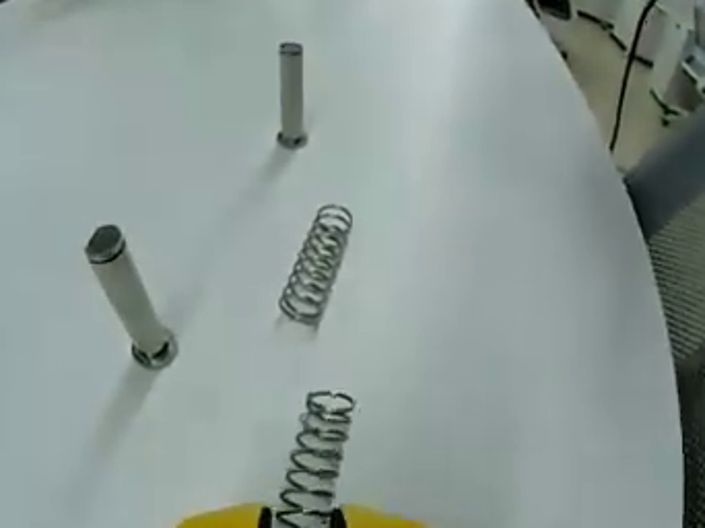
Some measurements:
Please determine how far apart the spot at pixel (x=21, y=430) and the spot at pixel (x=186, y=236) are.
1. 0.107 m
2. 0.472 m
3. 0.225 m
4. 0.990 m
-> 1. 0.107 m
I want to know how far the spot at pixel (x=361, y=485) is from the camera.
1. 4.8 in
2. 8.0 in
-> 1. 4.8 in
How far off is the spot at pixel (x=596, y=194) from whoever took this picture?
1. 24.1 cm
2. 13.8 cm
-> 1. 24.1 cm
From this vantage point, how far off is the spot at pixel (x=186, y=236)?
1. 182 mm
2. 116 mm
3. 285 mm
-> 1. 182 mm
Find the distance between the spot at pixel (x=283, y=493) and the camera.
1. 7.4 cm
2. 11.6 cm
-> 2. 11.6 cm
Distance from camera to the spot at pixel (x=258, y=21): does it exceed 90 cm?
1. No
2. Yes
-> 1. No
